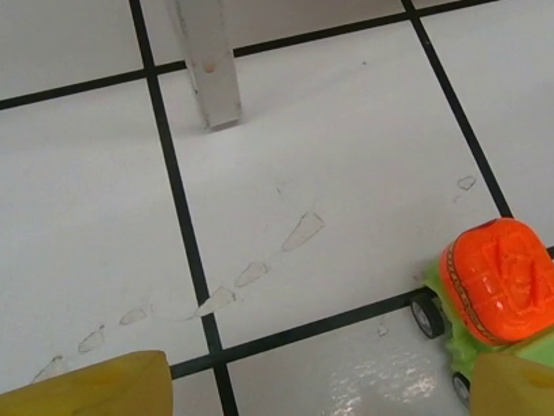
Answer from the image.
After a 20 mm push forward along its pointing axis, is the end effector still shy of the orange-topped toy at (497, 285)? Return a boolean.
True
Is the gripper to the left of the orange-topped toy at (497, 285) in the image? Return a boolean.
True
